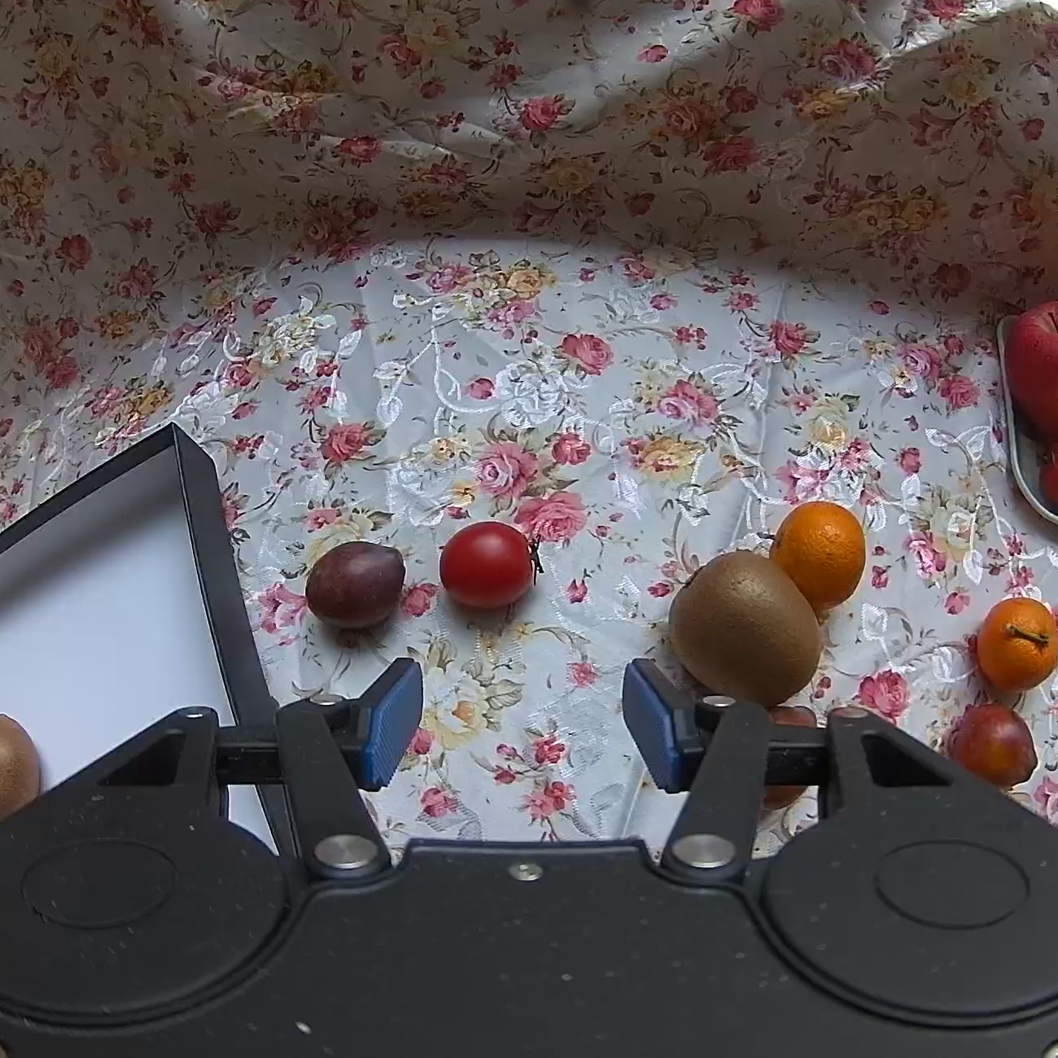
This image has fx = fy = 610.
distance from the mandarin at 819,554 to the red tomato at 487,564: 12.3 centimeters
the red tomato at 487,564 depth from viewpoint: 22.5 centimeters
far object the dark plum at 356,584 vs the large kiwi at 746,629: the dark plum
